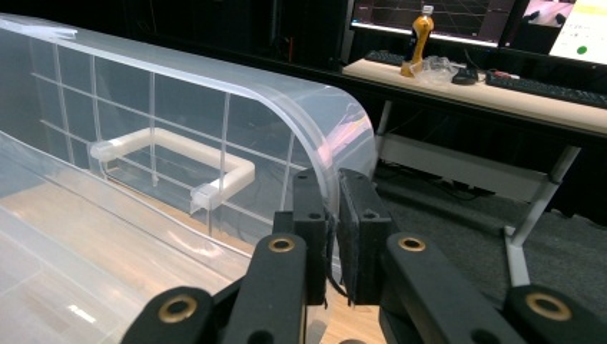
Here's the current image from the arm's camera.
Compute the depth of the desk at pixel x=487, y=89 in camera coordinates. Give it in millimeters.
1017 millimeters
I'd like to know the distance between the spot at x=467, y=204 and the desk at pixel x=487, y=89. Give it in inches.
35.6 inches
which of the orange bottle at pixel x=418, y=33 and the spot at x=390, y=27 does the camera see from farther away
The spot at x=390, y=27
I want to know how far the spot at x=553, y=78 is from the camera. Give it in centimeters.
119.1 centimeters
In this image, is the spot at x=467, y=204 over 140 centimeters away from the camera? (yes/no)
Yes
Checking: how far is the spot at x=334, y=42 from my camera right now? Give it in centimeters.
159.9 centimeters
